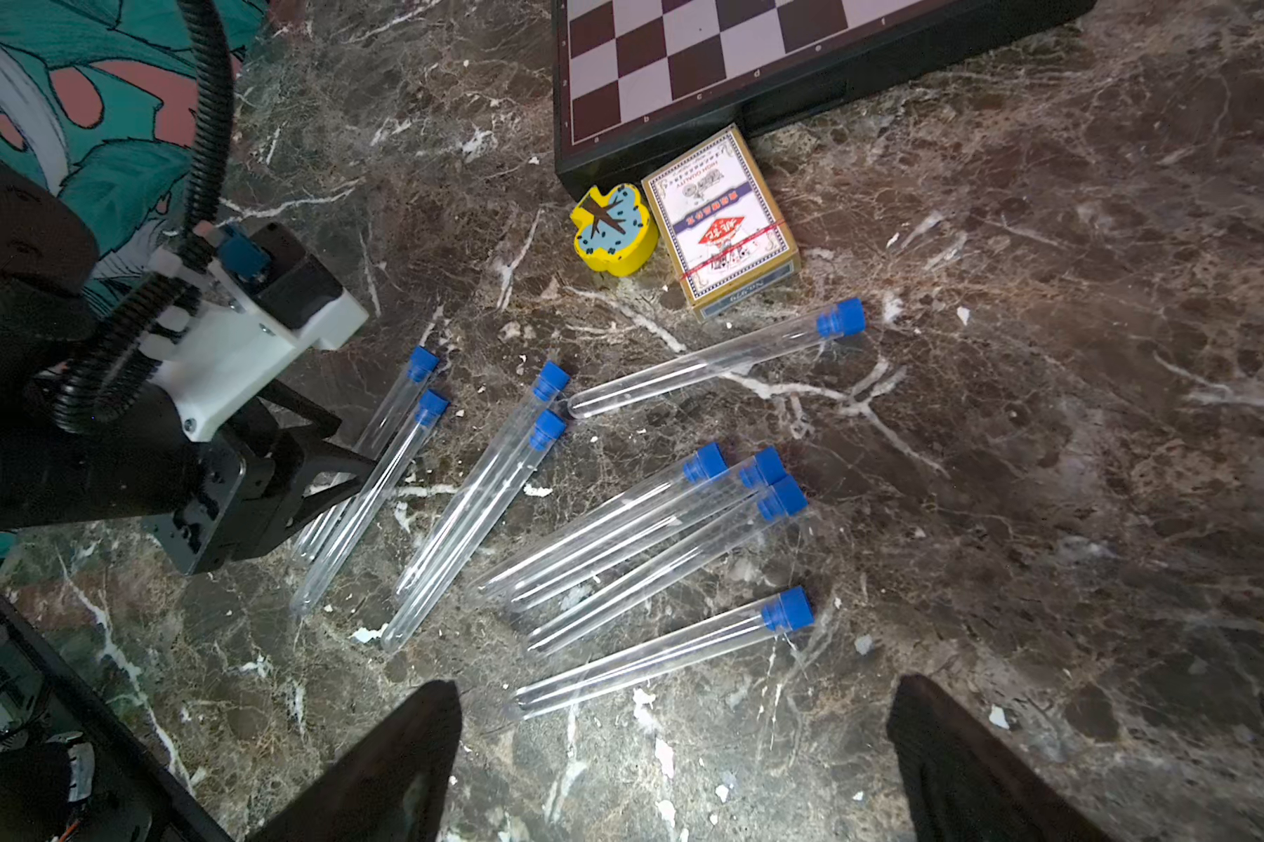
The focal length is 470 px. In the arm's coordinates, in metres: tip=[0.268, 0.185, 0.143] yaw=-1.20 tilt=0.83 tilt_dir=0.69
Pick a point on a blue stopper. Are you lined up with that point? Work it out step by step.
Blue stopper: at (788, 615)
Going straight down, the gripper lands at: (766, 644)
Gap right in the image: about 0.012 m
Gap up in the image: about 0.011 m
Image right, in the arm's axes = (cos(yaw), sin(yaw)) = (cos(-1.20), sin(-1.20)) = (0.362, -0.932)
Image up, in the arm's axes = (-sin(yaw), cos(yaw)) = (0.932, 0.362)
Move = gap right * image right + gap up * image up = 0.012 * (0.362, -0.932) + 0.011 * (0.932, 0.362) = (0.015, -0.007) m
New position = tip + move = (0.268, 0.185) + (0.015, -0.007) = (0.283, 0.178) m
Length of the move = sqrt(0.015^2 + (-0.007)^2) = 0.017 m
Lined up (within 0.02 m)? 0.017 < 0.02, so yes
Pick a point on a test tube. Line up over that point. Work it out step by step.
Test tube: at (840, 320)
Going straight down, the gripper lands at: (766, 644)
Gap right in the image: about 0.045 m
Gap up in the image: about 0.136 m
Image right, in the arm's axes = (cos(yaw), sin(yaw)) = (cos(-1.20), sin(-1.20)) = (0.362, -0.932)
Image up, in the arm's axes = (-sin(yaw), cos(yaw)) = (0.932, 0.362)
Move = gap right * image right + gap up * image up = 0.045 * (0.362, -0.932) + 0.136 * (0.932, 0.362) = (0.143, 0.007) m
New position = tip + move = (0.268, 0.185) + (0.143, 0.007) = (0.411, 0.192) m
Length of the move = sqrt(0.143^2 + 0.007^2) = 0.143 m
Lined up already (within 0.02 m)? 0.143 >= 0.02, so no
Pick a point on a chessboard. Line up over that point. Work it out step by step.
Chessboard: at (667, 68)
Going straight down, the gripper lands at: (766, 644)
Gap right in the image: about -0.035 m
Gap up in the image: about 0.291 m
Image right, in the arm's axes = (cos(yaw), sin(yaw)) = (cos(-1.20), sin(-1.20)) = (0.362, -0.932)
Image up, in the arm's axes = (-sin(yaw), cos(yaw)) = (0.932, 0.362)
Move = gap right * image right + gap up * image up = -0.035 * (0.362, -0.932) + 0.291 * (0.932, 0.362) = (0.259, 0.138) m
New position = tip + move = (0.268, 0.185) + (0.259, 0.138) = (0.527, 0.323) m
Length of the move = sqrt(0.259^2 + 0.138^2) = 0.293 m
Lined up already (within 0.02 m)? 0.293 >= 0.02, so no
